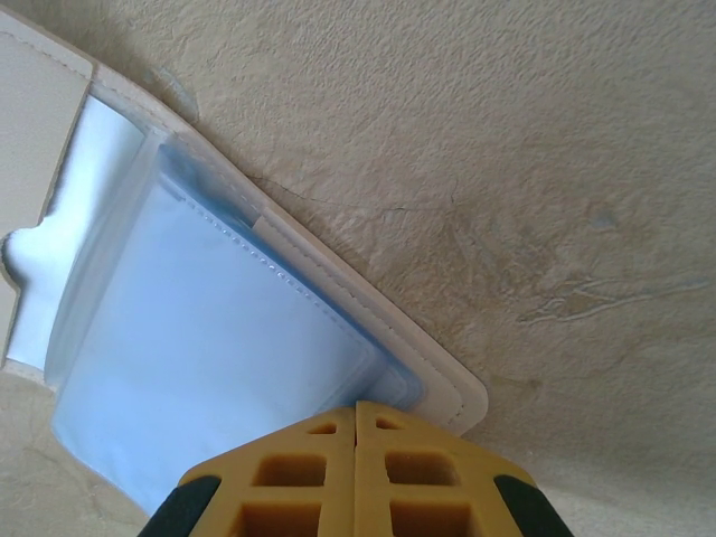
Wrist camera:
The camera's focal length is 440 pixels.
deeper object, the spot at (546,454) vs the spot at (29,302): the spot at (29,302)
the spot at (469,48) depth estimate: 0.07 metres
farthest of the spot at (322,24) and the spot at (170,375): the spot at (170,375)
estimated depth of the spot at (269,357): 0.09 metres
depth reading for the spot at (203,48): 0.08 metres
